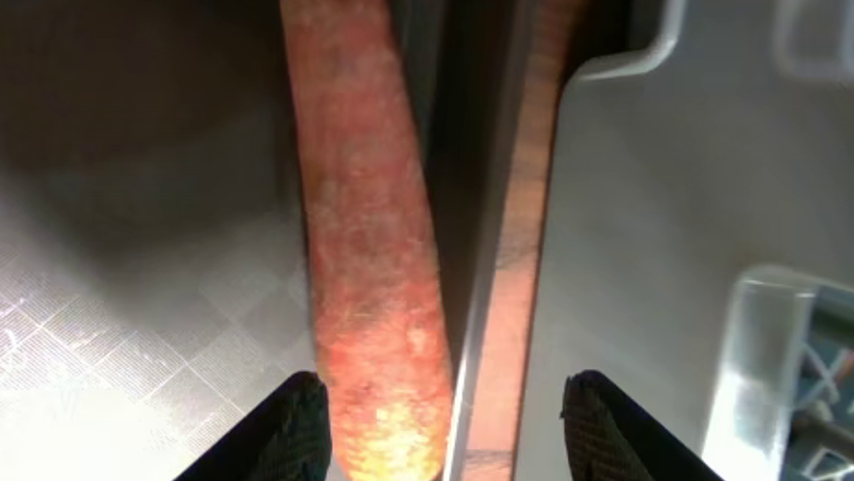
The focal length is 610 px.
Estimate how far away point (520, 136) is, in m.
0.152
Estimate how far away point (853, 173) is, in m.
0.094
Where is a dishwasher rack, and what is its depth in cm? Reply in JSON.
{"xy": [715, 134], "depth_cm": 11.6}
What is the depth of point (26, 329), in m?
0.112
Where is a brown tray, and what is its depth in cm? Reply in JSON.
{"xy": [28, 283], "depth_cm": 11.1}
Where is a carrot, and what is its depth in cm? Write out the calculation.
Position in the image: (366, 208)
Opposite edges: (301, 199), (426, 184)
Span in pixels = √((426 - 301)² + (199 - 184)²) = 126 px
Physical span ≈ 2.5 cm
Distance = focal length × physical span / span in pixels = 610 × 2.5 / 126 = 12.1 cm
